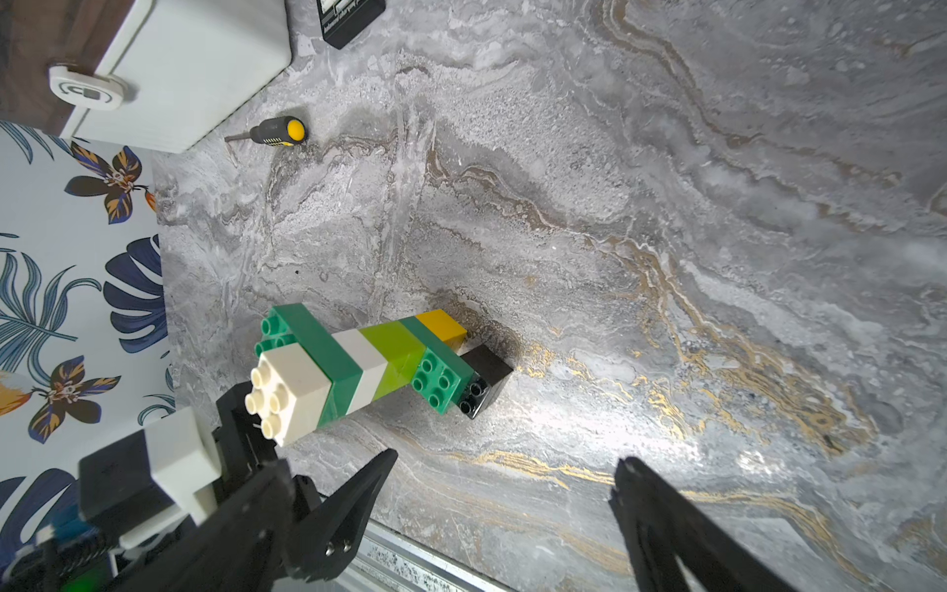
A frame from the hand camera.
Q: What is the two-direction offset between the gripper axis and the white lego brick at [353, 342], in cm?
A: left: 6.5 cm; down: 2.8 cm
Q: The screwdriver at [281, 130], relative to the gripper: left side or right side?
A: left
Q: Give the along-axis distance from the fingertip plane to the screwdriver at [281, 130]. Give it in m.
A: around 0.314 m
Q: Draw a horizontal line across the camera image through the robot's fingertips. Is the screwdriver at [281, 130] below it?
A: no
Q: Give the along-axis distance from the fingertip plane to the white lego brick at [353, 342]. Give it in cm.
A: around 10.2 cm
